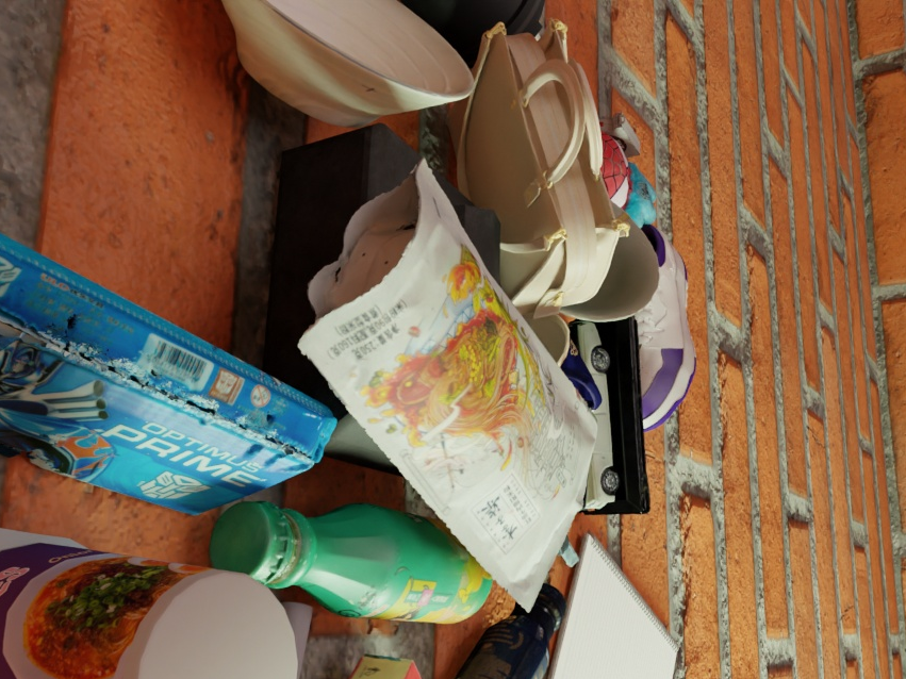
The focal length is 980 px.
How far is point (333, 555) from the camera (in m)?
0.551
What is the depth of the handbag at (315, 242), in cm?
64.8
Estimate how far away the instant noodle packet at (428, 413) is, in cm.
57.8
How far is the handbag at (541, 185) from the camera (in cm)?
70.2
